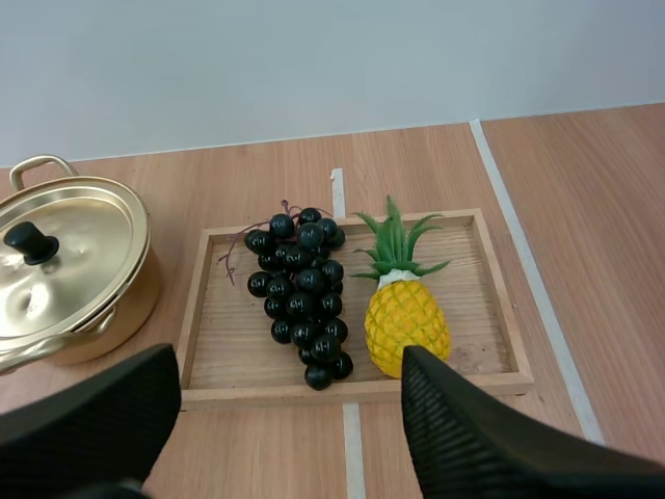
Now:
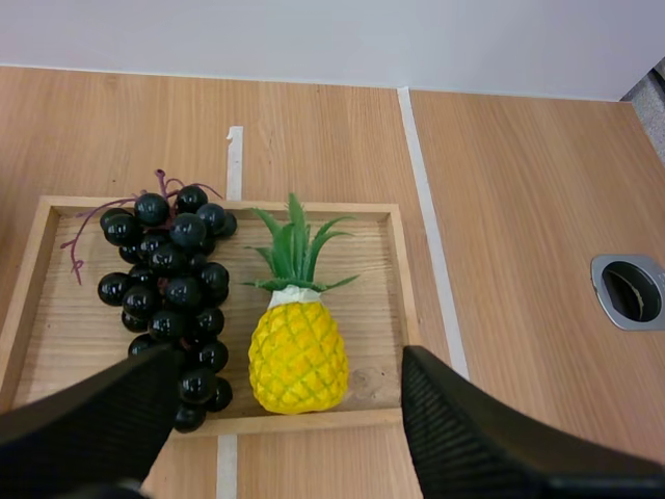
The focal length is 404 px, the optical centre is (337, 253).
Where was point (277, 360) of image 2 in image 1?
[389, 323]
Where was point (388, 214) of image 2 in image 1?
[472, 217]
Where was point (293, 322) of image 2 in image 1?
[399, 293]
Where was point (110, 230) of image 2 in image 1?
[254, 242]
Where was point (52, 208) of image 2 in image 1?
[210, 237]
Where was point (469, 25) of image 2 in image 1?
[524, 57]
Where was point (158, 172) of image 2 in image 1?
[283, 202]
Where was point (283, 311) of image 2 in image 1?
[390, 287]
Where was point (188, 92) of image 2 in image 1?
[298, 149]
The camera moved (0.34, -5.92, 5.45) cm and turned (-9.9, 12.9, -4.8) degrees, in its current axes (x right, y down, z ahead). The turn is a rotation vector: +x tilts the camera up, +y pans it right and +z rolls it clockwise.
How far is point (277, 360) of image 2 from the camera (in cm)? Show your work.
Match in image 1: (389, 323)
Lens distortion: small
With the camera's turn undone = (389, 323) rotated by (9.9, -12.9, 4.8) degrees = (294, 252)
Disparity in y = 252 - 360 = -108 px
Pixels from centre = 252 - 253 = -1 px
Depth = (focal length * move down - pixels from centre * move ahead) / disparity = (404 * (-5.92) - (-1) * 5.45) / (-108) = (-2391.68 - (-5.45)) / (-108) = -2386.23 / (-108) = 22.1 cm
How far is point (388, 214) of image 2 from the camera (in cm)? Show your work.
Match in image 1: (472, 217)
Lens distortion: small
With the camera's turn undone = (472, 217) rotated by (9.9, -12.9, 4.8) degrees = (384, 156)
Disparity in y = 156 - 214 = -58 px
Pixels from centre = 156 - 253 = -97 px
Depth = (focal length * move down - pixels from centre * move ahead) / disparity = (404 * (-5.92) - (-97) * 5.45) / (-58) = (-2391.68 - (-528.65)) / (-58) = -1863.03 / (-58) = 32.1 cm
